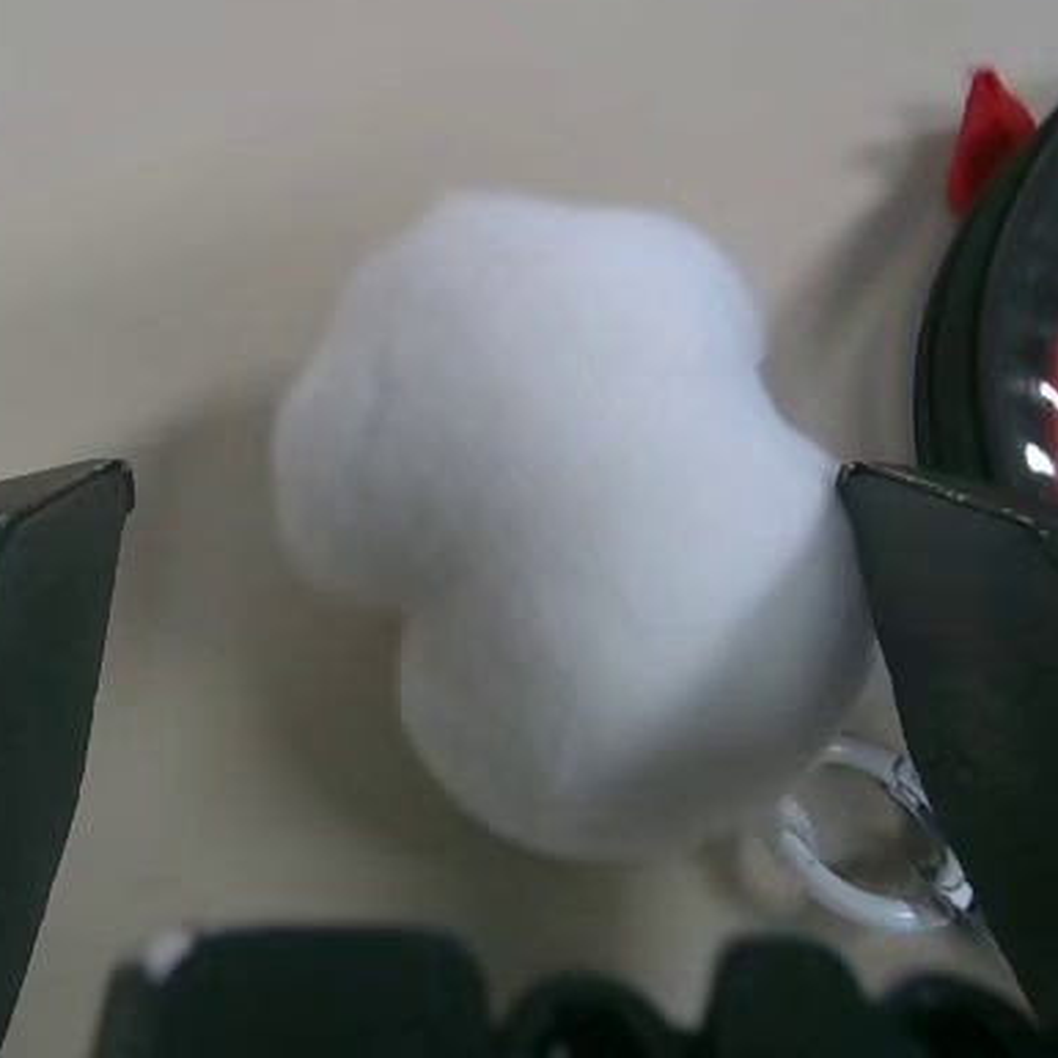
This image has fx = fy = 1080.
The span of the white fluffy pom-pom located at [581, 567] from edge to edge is 4.3 centimeters.
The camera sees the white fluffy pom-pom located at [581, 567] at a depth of 9.1 centimeters.
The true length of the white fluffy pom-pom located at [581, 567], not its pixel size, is 6.4 centimeters.
